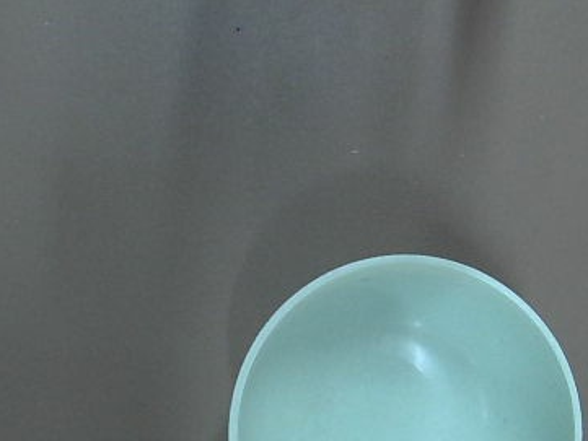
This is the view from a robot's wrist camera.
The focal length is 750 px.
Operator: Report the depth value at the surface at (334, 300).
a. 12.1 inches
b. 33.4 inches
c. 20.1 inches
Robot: a. 12.1 inches
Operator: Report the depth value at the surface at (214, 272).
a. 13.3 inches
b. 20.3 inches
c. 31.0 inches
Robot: a. 13.3 inches
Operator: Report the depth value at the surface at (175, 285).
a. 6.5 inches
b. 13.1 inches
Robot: b. 13.1 inches
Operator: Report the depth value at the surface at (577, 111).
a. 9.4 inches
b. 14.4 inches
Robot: b. 14.4 inches
